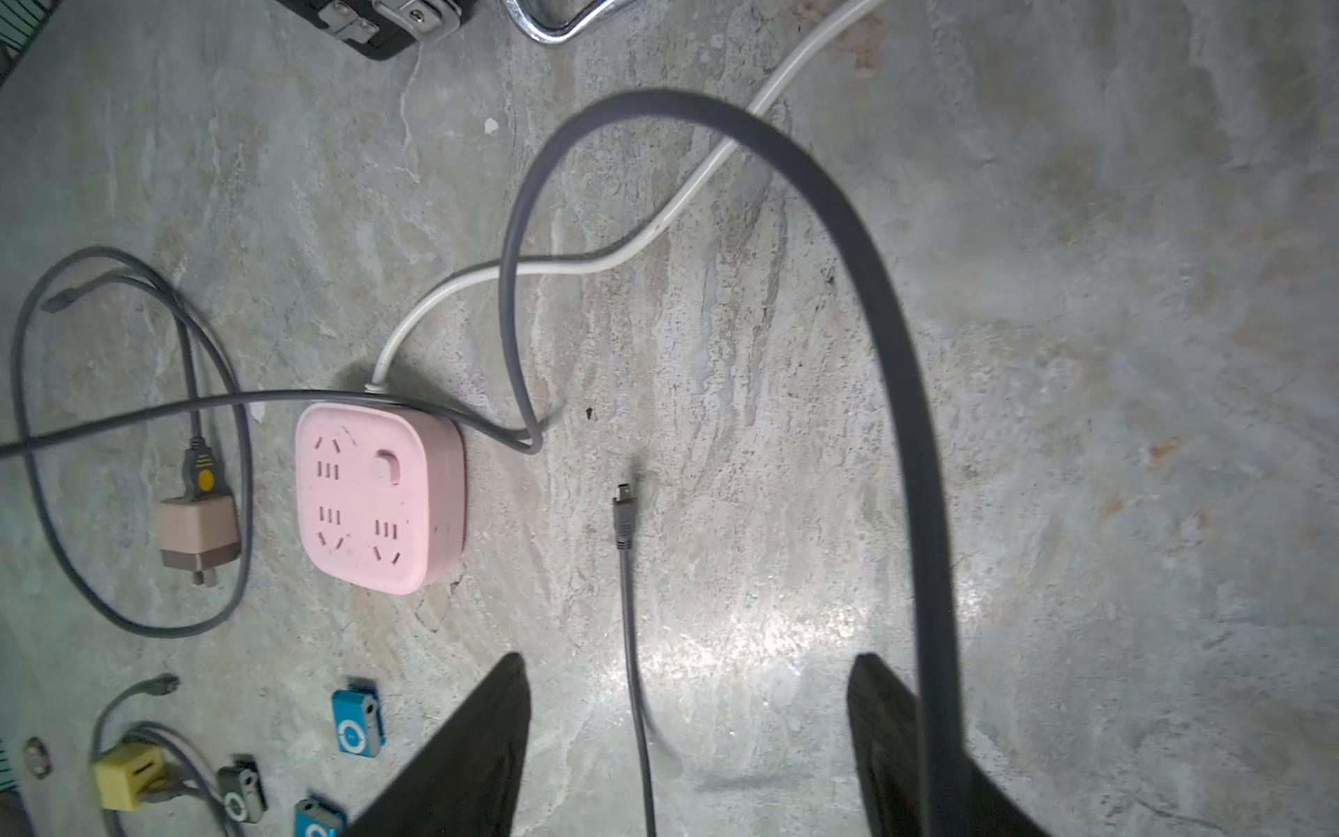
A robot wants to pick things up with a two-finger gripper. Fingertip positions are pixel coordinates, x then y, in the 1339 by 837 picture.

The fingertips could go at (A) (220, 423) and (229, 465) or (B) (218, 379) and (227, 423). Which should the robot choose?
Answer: B

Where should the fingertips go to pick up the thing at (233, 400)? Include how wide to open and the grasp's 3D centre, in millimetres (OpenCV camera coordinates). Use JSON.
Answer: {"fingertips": [[202, 384], [209, 425]], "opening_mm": 28, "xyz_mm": [-339, -6, 334]}

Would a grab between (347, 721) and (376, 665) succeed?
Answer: No

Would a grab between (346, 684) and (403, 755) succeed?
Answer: No

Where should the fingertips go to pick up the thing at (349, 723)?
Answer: [[327, 700], [404, 736]]

